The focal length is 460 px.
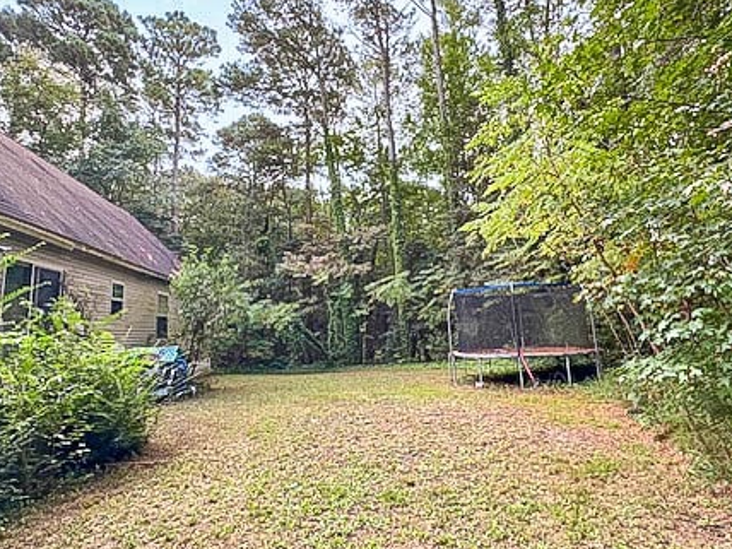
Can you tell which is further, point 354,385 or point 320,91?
point 320,91

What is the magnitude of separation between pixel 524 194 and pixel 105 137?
15460mm

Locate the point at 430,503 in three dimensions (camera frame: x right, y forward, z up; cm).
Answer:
(40, 289, -140)

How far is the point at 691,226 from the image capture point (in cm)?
231

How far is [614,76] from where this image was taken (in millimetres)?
3698

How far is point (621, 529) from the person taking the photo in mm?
2467

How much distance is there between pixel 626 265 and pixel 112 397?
4111 millimetres

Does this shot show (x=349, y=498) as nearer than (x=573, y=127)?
Yes

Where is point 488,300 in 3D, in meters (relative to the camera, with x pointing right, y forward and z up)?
(2.24, 8.41, -0.44)

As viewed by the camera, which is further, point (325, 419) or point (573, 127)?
point (325, 419)

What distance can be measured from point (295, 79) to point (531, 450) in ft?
41.9

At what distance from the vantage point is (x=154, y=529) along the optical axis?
8.74ft

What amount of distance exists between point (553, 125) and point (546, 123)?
0.28ft

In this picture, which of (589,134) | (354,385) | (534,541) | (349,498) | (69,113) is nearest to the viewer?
(534,541)

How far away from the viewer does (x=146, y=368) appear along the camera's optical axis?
459 centimetres

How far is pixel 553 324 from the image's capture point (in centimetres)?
787

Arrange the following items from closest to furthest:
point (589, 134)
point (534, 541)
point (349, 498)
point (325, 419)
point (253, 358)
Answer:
point (534, 541) < point (349, 498) < point (589, 134) < point (325, 419) < point (253, 358)

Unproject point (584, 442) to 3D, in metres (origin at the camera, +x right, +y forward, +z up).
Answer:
(1.92, 4.10, -1.46)

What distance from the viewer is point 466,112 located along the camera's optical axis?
12520 mm

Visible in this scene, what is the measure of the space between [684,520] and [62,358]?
420cm

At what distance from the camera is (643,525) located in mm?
2490

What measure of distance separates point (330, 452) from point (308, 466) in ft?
1.24

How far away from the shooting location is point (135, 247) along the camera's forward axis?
1104 centimetres
